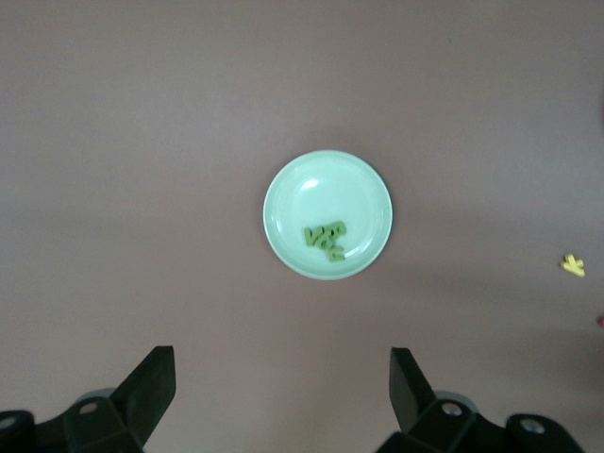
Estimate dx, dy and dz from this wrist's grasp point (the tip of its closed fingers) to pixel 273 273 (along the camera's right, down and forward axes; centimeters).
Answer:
(-4.3, 0.9, 45.2)

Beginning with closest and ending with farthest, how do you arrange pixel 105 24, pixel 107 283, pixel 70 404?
pixel 105 24 < pixel 107 283 < pixel 70 404

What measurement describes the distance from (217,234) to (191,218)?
5.2 cm

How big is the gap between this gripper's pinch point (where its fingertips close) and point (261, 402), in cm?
55.5

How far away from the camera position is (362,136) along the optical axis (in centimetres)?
56.8

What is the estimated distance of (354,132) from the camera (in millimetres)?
568

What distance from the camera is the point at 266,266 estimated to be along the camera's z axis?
2.019 ft

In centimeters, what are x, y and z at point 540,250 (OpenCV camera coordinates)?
(36.9, 3.1, 57.0)

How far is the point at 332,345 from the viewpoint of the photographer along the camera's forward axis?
2.056 feet

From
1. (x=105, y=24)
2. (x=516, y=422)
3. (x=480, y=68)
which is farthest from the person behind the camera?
(x=105, y=24)

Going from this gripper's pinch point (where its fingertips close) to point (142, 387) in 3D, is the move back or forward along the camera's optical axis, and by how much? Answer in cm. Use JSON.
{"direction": "back", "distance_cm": 4.2}

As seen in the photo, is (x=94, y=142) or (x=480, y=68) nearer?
(x=480, y=68)

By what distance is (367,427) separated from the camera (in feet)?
2.116

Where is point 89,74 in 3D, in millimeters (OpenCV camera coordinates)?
(-352, -255, 591)

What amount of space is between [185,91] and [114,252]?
302 mm

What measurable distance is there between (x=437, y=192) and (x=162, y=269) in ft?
1.560

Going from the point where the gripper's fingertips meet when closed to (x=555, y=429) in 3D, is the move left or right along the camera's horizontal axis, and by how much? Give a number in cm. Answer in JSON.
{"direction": "right", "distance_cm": 7.5}

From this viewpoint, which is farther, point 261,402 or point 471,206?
point 261,402

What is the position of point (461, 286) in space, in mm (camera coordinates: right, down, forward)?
(253, 91, 591)

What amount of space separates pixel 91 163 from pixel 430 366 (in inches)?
26.39

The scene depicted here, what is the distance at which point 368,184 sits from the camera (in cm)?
57.0

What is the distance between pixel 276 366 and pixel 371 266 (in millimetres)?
244

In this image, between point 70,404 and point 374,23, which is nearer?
point 374,23

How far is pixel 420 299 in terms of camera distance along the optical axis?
0.600m

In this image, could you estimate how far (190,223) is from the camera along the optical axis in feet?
2.020

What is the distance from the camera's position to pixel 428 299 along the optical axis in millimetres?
599

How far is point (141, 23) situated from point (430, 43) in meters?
0.448
